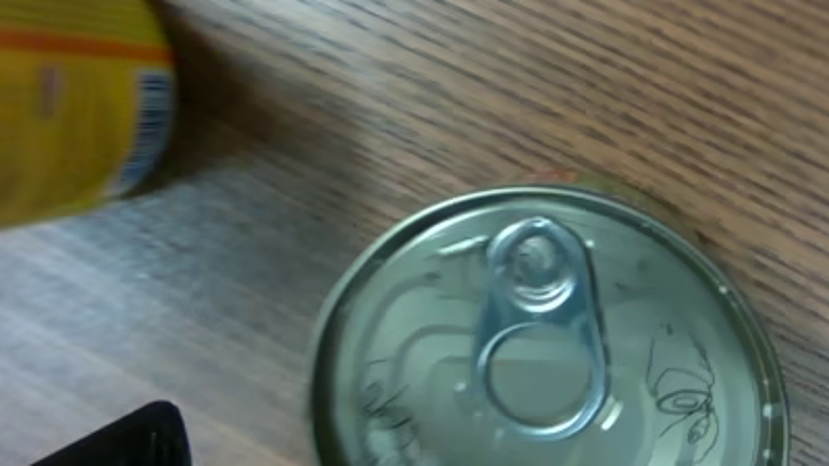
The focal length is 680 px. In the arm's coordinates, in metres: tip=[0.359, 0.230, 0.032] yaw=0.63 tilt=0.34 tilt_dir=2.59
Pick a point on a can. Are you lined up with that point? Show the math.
Can: at (549, 398)
Where the gripper would land: (522, 402)
Error right in the image: about 0.005 m
Error up in the image: about 0.001 m
Image right, in the arm's axes = (cos(yaw), sin(yaw)) = (cos(0.63), sin(0.63)) = (0.808, 0.589)
Image up, in the arm's axes = (-sin(yaw), cos(yaw)) = (-0.589, 0.808)
Move = error right * image right + error up * image up = 0.005 * (0.808, 0.589) + 0.001 * (-0.589, 0.808) = (0.003, 0.004) m
Target = tip + move = (0.359, 0.230) + (0.003, 0.004) = (0.362, 0.234) m
Distance to move = sqrt(0.003^2 + 0.004^2) = 0.005 m
Lined up (within 0.02 m)? 0.005 < 0.02, so yes
